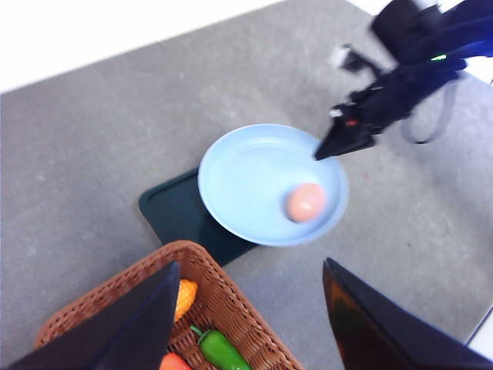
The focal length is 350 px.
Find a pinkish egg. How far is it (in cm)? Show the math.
Pixel: (306, 200)
Endpoints: (290, 218), (321, 187)
Size in the image = √((321 - 290)² + (218 - 187)²) = 44 px
Real size ≈ 6.7 cm
Distance = focal length × real size / size in the image = 350 × 6.7 / 44 = 53.3 cm
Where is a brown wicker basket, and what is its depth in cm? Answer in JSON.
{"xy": [221, 307], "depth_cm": 41.3}
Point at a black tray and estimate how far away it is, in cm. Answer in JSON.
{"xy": [172, 206], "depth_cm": 53.5}
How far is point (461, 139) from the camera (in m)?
0.71
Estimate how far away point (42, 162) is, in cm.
56.7
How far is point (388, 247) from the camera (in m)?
0.54
